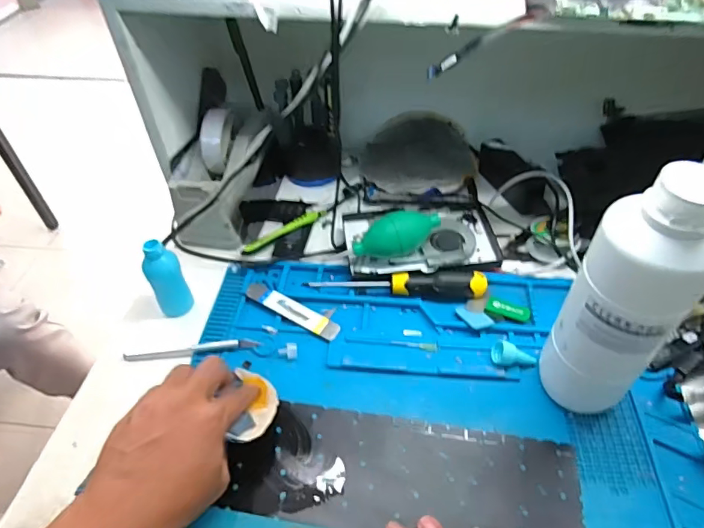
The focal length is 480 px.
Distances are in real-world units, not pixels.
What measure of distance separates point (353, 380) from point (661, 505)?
277 millimetres

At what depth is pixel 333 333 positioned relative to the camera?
499mm

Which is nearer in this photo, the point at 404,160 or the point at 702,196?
the point at 702,196

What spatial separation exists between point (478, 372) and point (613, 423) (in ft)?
0.42

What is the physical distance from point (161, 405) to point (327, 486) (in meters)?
0.15

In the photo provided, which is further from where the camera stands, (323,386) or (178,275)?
(178,275)

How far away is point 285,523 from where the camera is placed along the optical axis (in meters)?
0.38

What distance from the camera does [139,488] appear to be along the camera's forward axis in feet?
1.05

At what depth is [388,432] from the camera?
43.1 cm

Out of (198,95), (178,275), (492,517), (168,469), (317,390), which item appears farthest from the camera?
(198,95)

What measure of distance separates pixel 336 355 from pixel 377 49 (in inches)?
16.66

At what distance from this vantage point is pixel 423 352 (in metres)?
0.48

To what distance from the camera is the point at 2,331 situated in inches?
30.94

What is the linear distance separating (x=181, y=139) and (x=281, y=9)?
226 mm

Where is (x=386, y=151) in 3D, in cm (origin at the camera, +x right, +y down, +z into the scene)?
(5.3, -16.8, 71.3)

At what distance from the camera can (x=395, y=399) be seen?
1.474 feet

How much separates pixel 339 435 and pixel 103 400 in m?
0.23

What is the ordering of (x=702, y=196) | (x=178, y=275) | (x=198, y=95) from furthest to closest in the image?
(x=198, y=95)
(x=178, y=275)
(x=702, y=196)

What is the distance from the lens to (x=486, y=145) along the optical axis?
0.65m

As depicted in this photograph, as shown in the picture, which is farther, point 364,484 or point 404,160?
point 404,160

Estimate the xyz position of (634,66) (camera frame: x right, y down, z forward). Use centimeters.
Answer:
(38.0, -26.5, 62.3)

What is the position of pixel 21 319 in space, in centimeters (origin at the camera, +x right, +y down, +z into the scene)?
(-53.1, 8.9, 79.8)

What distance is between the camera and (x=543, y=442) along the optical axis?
16.42 inches
